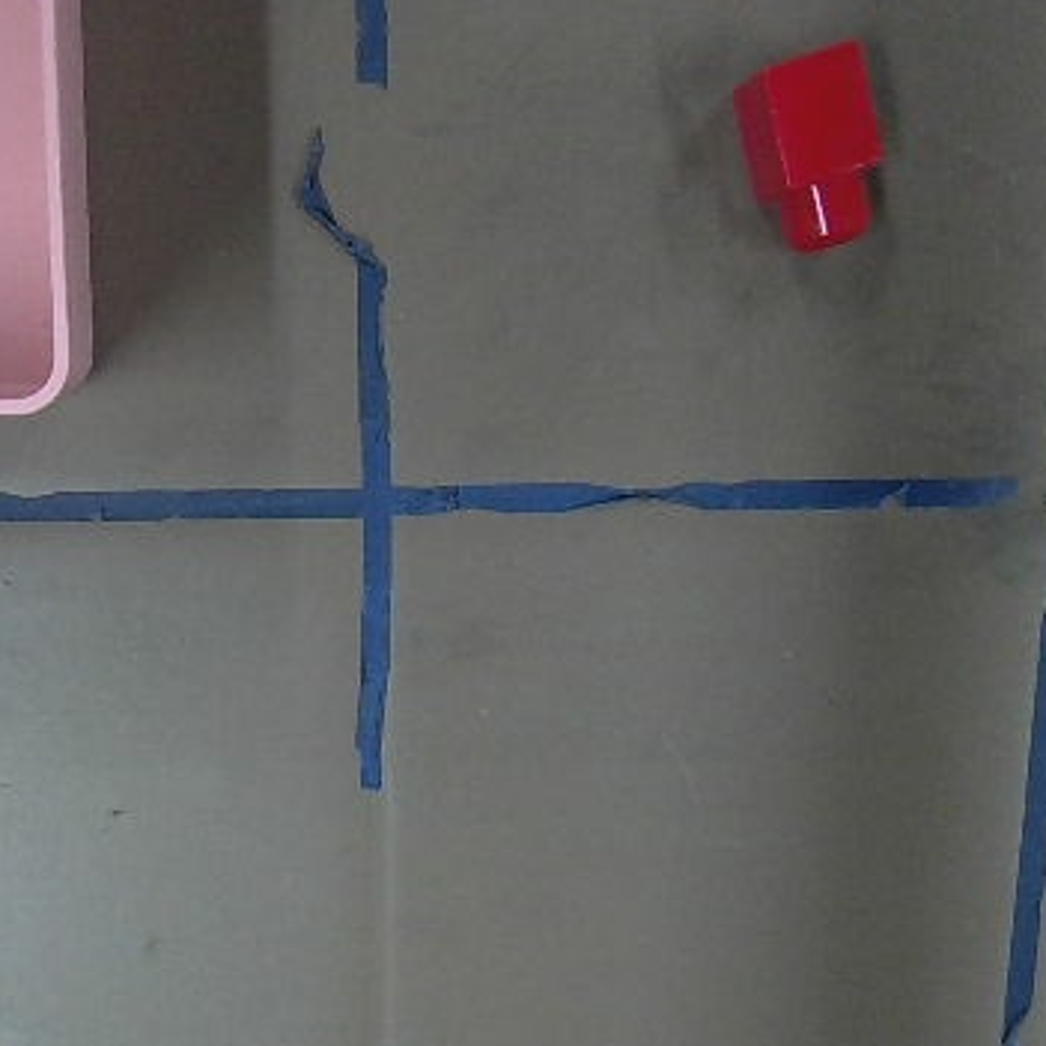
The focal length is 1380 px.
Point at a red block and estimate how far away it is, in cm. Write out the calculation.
Position in the image: (812, 126)
Opposite edges: (794, 62), (839, 244)
Span in pixels = sqrt((839 - 794)^2 + (244 - 62)^2) = 187 px
True span: about 5.7 cm
Depth = focal length * true span / span in pixels = 1380 * 5.7 / 187 = 42.1 cm
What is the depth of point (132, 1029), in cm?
51.3
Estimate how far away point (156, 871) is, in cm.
50.1
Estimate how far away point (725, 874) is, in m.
0.50
